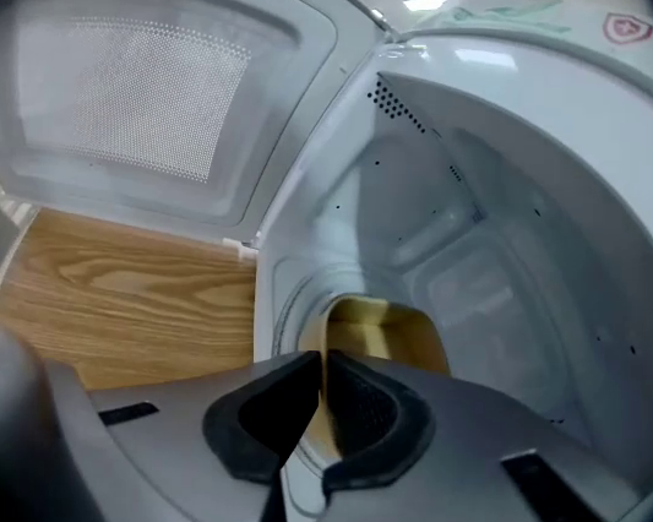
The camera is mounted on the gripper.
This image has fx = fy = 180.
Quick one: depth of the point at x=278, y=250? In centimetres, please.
Approx. 20.8 centimetres
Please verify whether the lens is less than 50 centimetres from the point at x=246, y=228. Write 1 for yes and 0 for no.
1
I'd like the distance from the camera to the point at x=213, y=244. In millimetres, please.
Approx. 200 millimetres
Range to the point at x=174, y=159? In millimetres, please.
Approx. 119 millimetres
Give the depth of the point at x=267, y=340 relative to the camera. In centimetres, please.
Approx. 14.7 centimetres
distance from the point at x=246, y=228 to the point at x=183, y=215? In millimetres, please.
Approx. 70 millimetres
